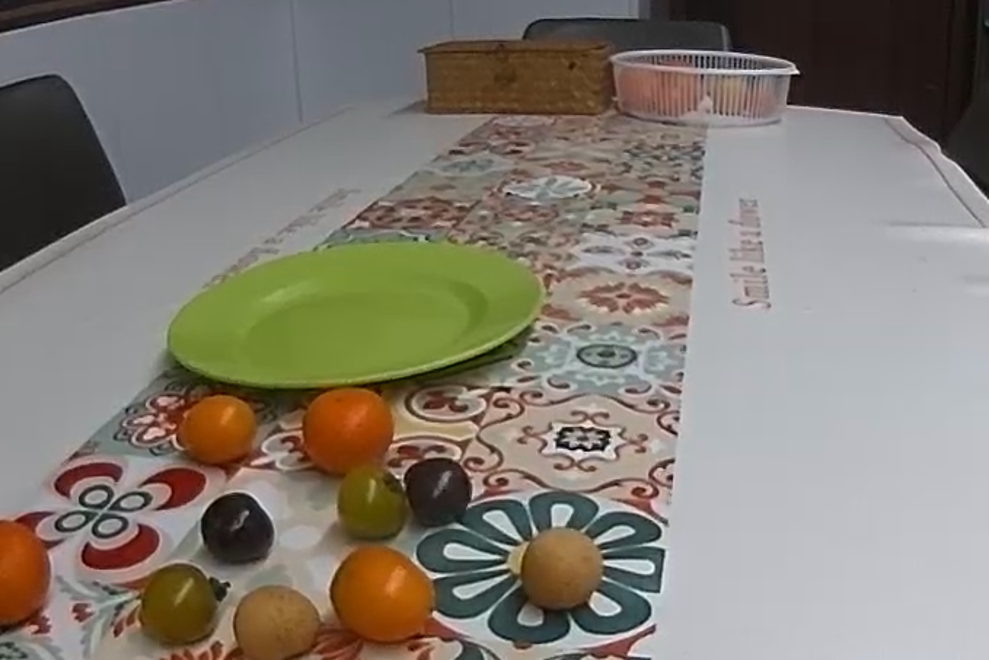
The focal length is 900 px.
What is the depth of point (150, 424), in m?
0.437
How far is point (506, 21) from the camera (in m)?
2.028
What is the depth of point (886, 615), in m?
0.297
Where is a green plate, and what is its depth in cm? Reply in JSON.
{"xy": [364, 311], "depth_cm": 54.0}
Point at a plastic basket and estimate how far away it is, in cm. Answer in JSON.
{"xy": [664, 86], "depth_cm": 110.9}
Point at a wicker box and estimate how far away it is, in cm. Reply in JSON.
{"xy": [478, 73], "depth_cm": 118.3}
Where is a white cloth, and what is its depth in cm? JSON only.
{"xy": [940, 487], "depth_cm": 36.6}
